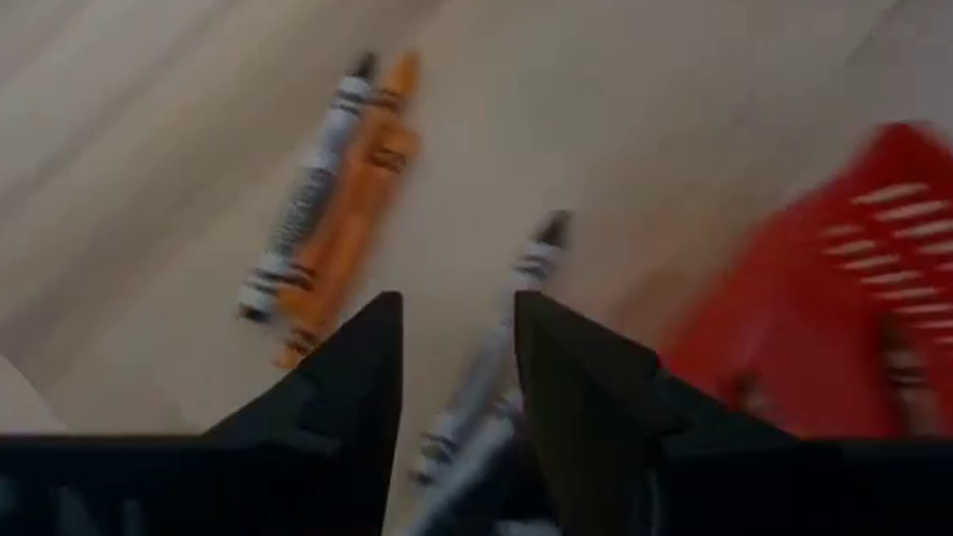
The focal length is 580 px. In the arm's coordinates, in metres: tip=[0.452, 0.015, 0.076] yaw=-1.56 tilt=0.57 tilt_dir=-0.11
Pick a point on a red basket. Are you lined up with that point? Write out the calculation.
Red basket: pixel (865, 259)
Spot straight below the gripper: (432, 335)
Error right in the image ≈ 0.126 m
Error up in the image ≈ 0.021 m
Image right, in the arm's axes = (cos(yaw), sin(yaw)) = (cos(-1.56), sin(-1.56)) = (0.011, -1.000)
Image up, in the arm's axes = (-sin(yaw), cos(yaw)) = (1.000, 0.011)
Move = error right · image right + error up · image up = 0.126 · (0.011, -1.000) + 0.021 · (1.000, 0.011) = (0.022, -0.126) m
New position = tip + move = (0.452, 0.015) + (0.022, -0.126) = (0.474, -0.111) m
Distance to move = √(0.022² + (-0.126)²) = 0.128 m
Lined up (within 0.02 m)? 0.128 ≥ 0.02, so no
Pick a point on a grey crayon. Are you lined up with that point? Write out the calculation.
Grey crayon: pixel (306, 207)
Spot straight below the gripper: (432, 335)
Error right in the image ≈ -0.039 m
Error up in the image ≈ 0.038 m
Image right, in the arm's axes = (cos(yaw), sin(yaw)) = (cos(-1.56), sin(-1.56)) = (0.011, -1.000)
Image up, in the arm's axes = (-sin(yaw), cos(yaw)) = (1.000, 0.011)
Move = error right · image right + error up · image up = -0.039 · (0.011, -1.000) + 0.038 · (1.000, 0.011) = (0.038, 0.039) m
New position = tip + move = (0.452, 0.015) + (0.038, 0.039) = (0.490, 0.054) m
Distance to move = √(0.038² + 0.039²) = 0.054 m
Lined up (within 0.02 m)? 0.054 ≥ 0.02, so no
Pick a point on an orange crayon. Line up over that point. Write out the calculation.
Orange crayon: pixel (385, 160)
Spot straight below the gripper: (432, 335)
Error right in the image ≈ -0.014 m
Error up in the image ≈ 0.053 m
Image right, in the arm's axes = (cos(yaw), sin(yaw)) = (cos(-1.56), sin(-1.56)) = (0.011, -1.000)
Image up, in the arm's axes = (-sin(yaw), cos(yaw)) = (1.000, 0.011)
Move = error right · image right + error up · image up = -0.014 · (0.011, -1.000) + 0.053 · (1.000, 0.011) = (0.053, 0.015) m
New position = tip + move = (0.452, 0.015) + (0.053, 0.015) = (0.505, 0.030) m
Distance to move = √(0.053² + 0.015²) = 0.055 m
Lined up to begin with (within 0.02 m)? 0.055 ≥ 0.02, so no
